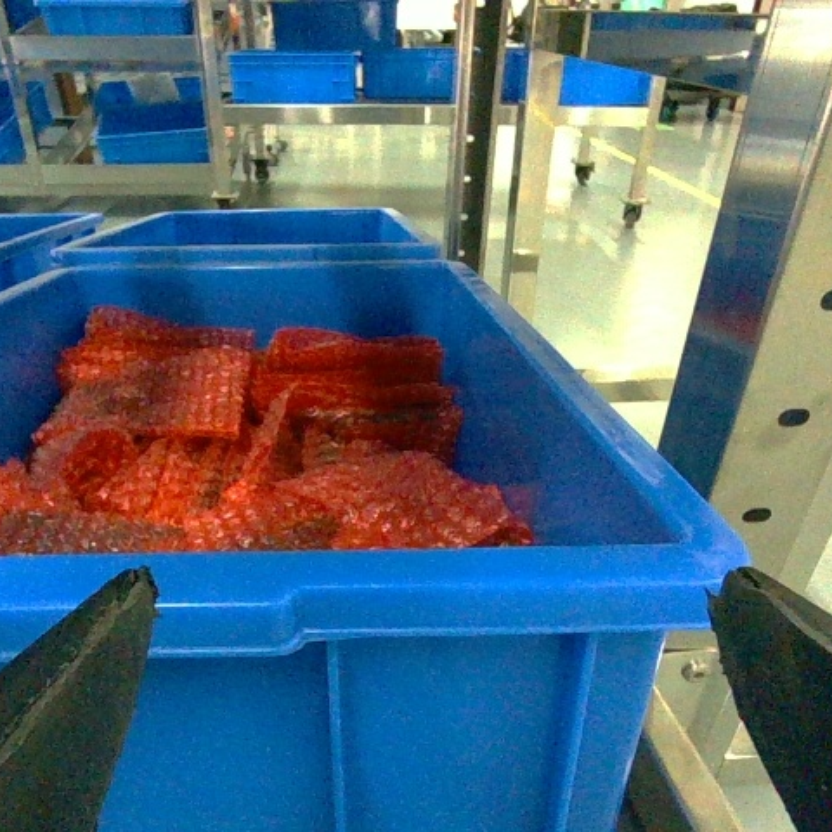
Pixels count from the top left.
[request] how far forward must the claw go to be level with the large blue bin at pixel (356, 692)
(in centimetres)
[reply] 5.0
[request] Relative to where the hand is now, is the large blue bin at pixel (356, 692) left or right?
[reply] left
